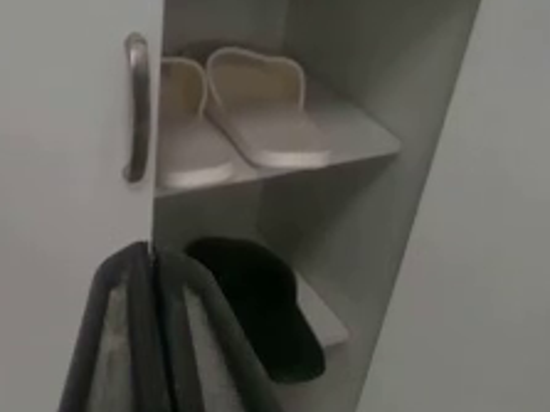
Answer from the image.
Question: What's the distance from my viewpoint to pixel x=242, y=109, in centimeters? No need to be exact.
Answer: 62 centimeters

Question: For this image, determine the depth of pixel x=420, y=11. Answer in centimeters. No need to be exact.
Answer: 59 centimeters

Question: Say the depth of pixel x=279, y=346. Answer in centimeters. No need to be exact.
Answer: 70 centimeters

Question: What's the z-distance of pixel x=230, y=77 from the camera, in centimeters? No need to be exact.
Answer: 64 centimeters

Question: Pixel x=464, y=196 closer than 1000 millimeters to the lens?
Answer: Yes

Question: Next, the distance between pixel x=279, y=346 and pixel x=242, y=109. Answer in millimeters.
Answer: 205 millimeters

